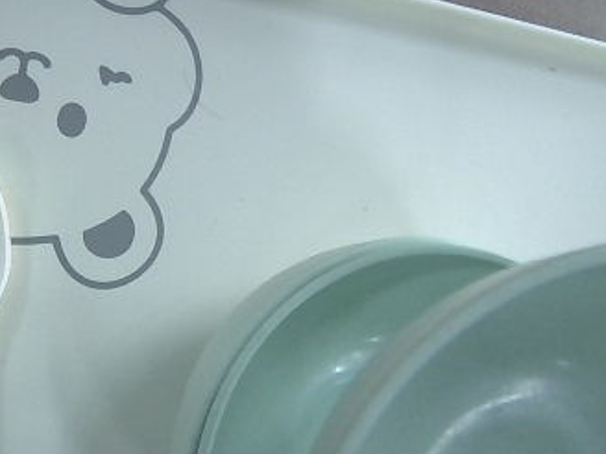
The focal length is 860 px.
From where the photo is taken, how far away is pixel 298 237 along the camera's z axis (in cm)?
29.6

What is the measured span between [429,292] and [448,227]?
7.6 centimetres

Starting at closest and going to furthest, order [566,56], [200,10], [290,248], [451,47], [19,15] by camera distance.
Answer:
1. [19,15]
2. [200,10]
3. [290,248]
4. [451,47]
5. [566,56]

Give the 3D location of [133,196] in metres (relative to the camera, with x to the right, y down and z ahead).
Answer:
(-0.053, -0.010, 0.268)

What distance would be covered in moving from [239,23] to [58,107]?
0.218 ft

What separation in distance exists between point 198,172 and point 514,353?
11.6cm

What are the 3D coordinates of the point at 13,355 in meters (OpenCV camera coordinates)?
(-0.087, 0.039, 0.256)

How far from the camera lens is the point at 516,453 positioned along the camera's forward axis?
0.730 feet

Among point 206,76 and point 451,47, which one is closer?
point 206,76

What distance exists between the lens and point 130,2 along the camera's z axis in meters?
0.26

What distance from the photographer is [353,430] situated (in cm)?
18.4

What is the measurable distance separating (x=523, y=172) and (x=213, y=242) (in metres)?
0.13

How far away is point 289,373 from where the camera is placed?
0.24 metres

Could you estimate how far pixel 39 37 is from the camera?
25.0cm

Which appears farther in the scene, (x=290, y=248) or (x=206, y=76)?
(x=290, y=248)

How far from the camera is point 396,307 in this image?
25.1 cm

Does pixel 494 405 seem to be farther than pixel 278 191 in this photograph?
No

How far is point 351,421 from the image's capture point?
186mm

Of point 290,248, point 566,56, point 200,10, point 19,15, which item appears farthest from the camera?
point 566,56

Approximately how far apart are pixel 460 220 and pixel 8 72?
172 mm

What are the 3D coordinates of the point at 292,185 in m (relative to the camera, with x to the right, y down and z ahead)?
(-0.004, -0.014, 0.293)

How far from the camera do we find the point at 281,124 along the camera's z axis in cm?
29.0

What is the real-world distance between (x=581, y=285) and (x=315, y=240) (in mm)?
114
